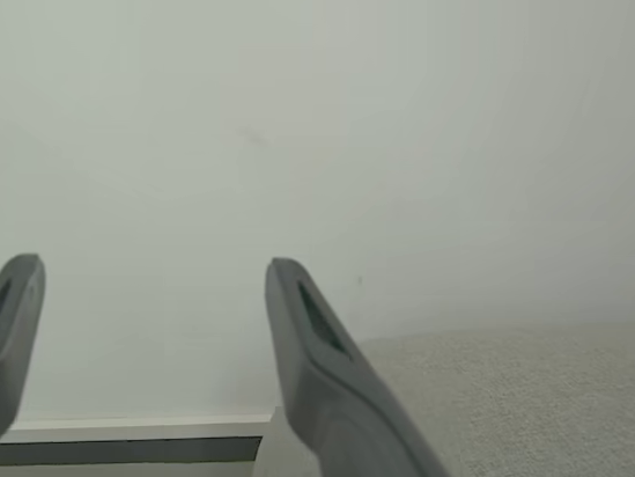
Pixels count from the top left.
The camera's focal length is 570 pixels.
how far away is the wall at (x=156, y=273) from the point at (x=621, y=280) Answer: 543 mm
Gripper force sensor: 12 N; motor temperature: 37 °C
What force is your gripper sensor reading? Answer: My gripper force sensor reads 12 N.
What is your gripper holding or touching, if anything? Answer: Nothing that I can see.
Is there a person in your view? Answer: No, nobody is visible.
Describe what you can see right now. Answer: I see two grey gripper fingers in front of a plain pale wall, with a light beige textured surface at the lower right and a white and dark grey strip at the lower left.
